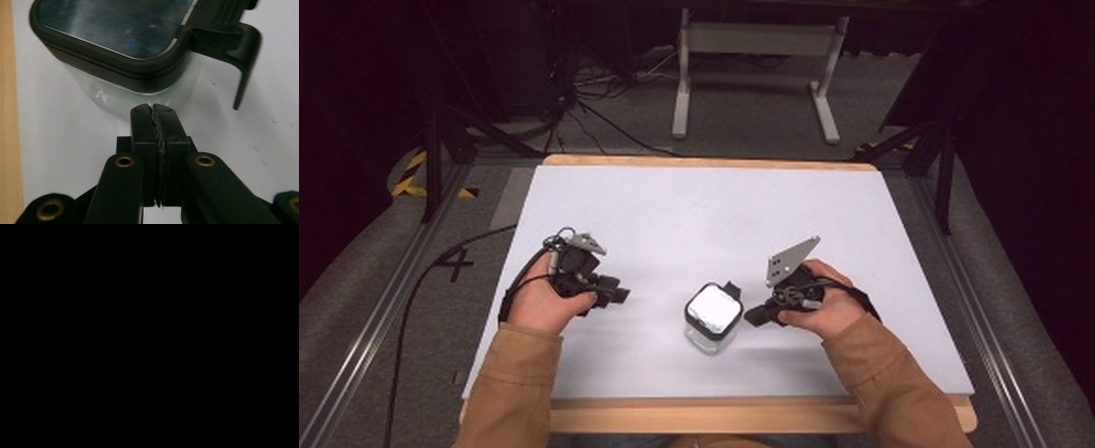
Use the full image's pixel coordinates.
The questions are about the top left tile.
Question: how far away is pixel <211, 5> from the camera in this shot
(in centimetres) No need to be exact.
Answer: 10 centimetres

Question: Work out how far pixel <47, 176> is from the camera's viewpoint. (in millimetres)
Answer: 162 millimetres

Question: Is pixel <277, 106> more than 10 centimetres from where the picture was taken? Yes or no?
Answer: yes

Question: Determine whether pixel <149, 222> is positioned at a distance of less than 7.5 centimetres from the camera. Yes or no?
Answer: no

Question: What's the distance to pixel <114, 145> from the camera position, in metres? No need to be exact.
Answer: 0.17 metres

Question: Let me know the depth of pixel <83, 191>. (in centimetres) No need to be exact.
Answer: 16 centimetres

